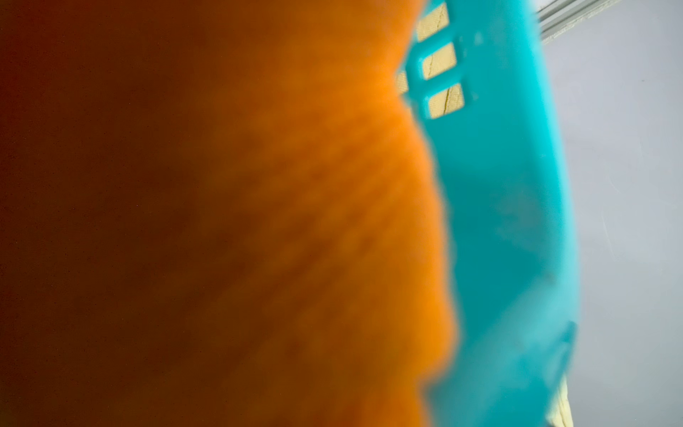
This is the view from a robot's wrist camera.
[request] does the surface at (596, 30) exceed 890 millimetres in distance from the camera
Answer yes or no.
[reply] no
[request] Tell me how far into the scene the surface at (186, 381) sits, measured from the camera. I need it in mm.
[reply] 59
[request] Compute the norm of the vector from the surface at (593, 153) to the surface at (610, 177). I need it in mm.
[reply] 44
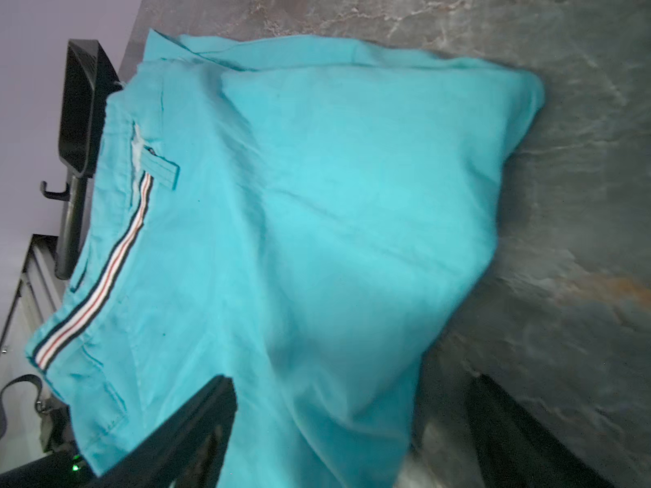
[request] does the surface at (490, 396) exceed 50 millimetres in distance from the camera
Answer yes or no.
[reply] yes
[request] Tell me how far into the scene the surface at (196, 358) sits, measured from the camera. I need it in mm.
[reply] 135
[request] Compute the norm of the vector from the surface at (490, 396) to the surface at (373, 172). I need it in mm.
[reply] 75
